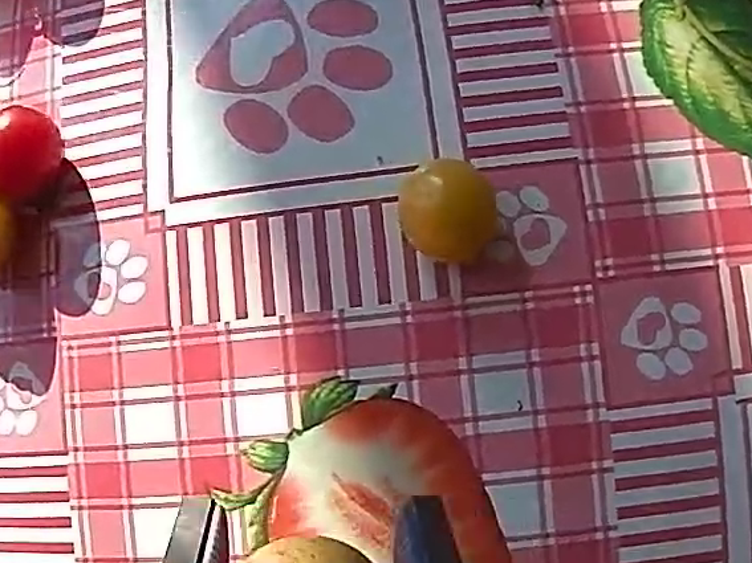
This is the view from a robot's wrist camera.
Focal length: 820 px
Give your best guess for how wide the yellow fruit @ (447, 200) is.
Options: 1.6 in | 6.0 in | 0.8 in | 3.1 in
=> 0.8 in
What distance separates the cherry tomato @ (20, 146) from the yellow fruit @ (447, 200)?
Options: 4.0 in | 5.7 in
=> 4.0 in
